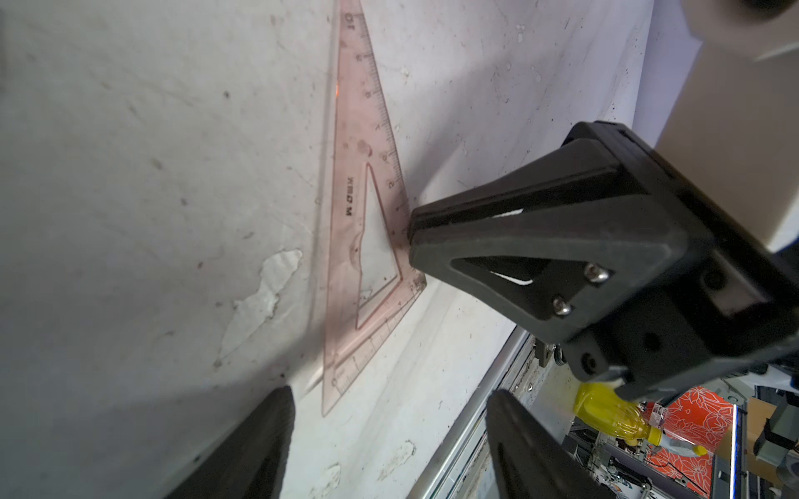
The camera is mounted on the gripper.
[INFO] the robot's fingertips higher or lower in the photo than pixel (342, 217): lower
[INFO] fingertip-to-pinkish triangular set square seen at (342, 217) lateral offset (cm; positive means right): -1.8
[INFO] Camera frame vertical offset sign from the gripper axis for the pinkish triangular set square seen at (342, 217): up
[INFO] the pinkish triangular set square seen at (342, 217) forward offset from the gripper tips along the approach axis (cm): 2.9
